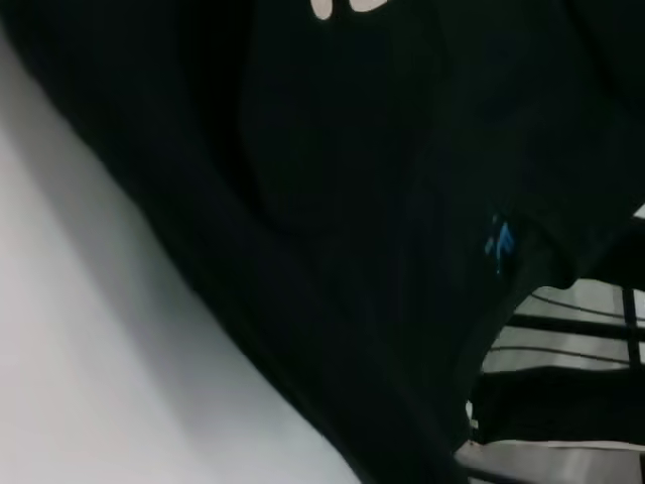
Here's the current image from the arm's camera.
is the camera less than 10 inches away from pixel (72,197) Yes.
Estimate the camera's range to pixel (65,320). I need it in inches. About 6.0 inches.
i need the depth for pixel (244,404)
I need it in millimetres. Roughly 196 millimetres.
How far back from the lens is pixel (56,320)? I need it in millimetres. Its depth is about 151 millimetres.
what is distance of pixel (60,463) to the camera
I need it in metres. The depth is 0.152 metres.
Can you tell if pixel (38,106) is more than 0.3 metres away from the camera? No.
